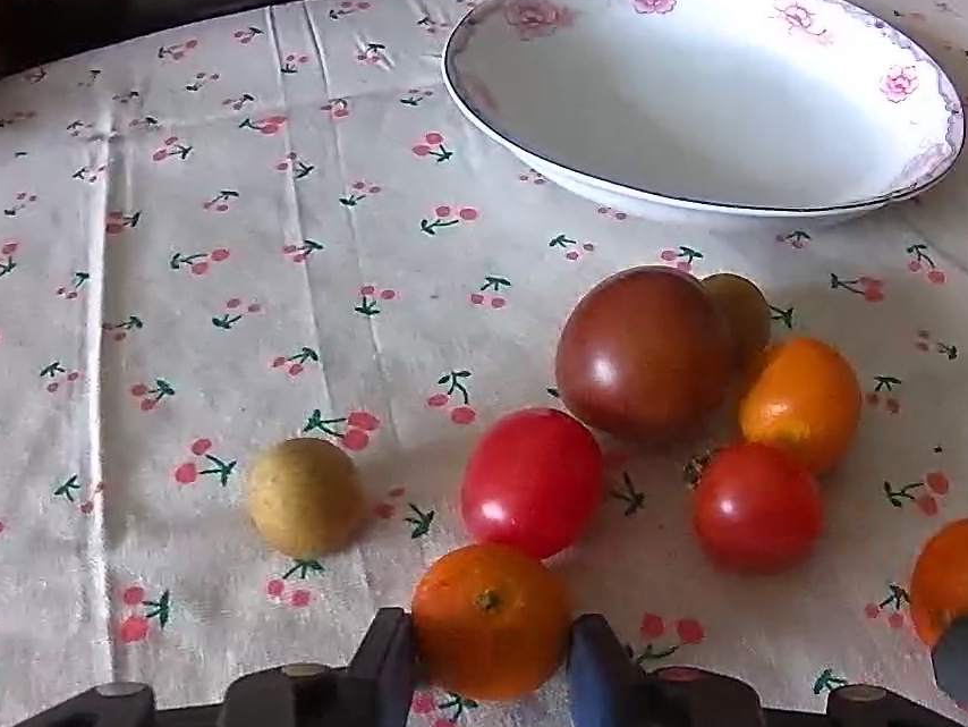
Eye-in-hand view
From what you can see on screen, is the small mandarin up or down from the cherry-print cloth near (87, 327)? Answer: Down
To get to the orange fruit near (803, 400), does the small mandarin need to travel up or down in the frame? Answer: Up
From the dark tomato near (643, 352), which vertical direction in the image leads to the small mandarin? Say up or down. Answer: Down
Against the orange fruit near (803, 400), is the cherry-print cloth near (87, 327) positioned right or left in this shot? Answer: Left
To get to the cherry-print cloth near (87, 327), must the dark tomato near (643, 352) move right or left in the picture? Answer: Left
